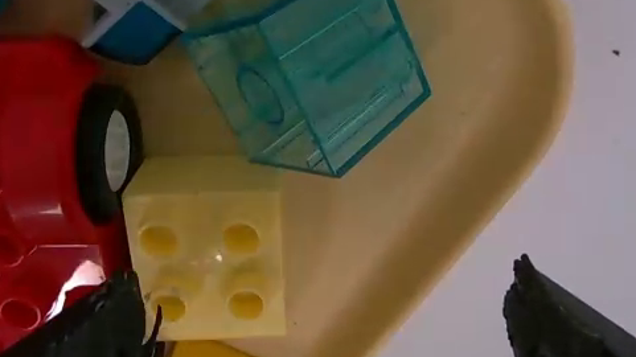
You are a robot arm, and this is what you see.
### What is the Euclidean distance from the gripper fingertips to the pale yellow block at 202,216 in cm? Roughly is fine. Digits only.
3

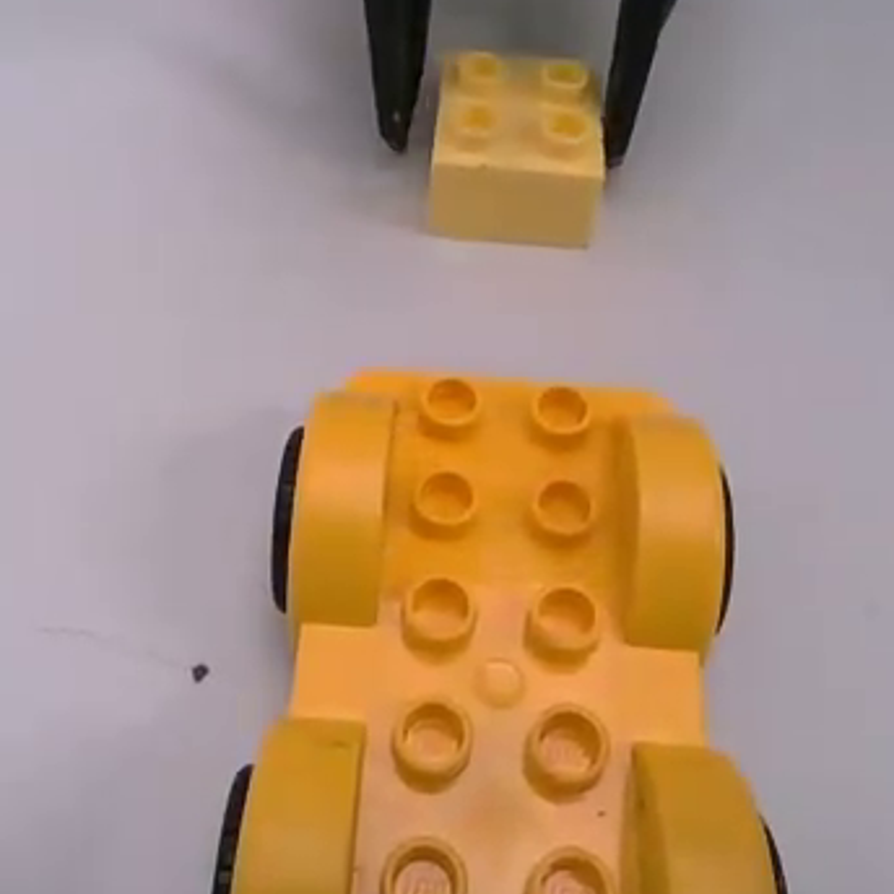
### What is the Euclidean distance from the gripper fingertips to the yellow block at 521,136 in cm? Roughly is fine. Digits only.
13

